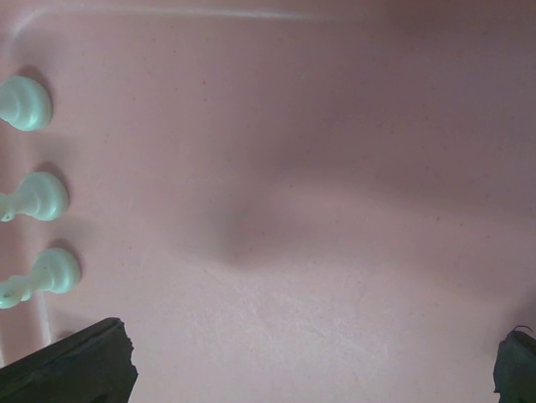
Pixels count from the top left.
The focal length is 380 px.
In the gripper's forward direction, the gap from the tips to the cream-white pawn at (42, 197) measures 1.4 in.
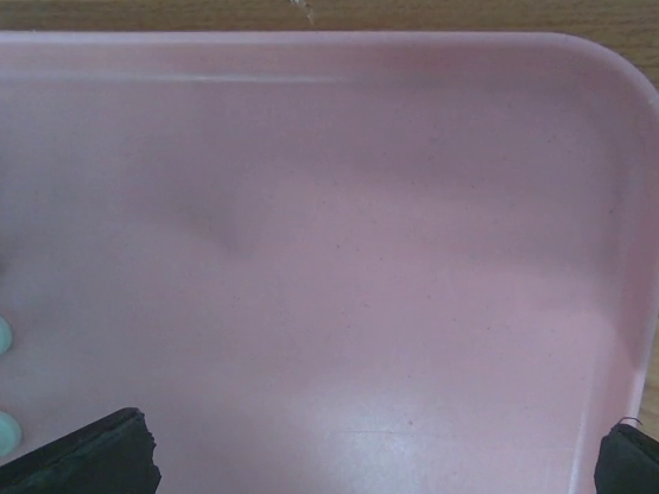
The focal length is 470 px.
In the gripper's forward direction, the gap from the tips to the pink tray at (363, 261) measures 1.9 in.
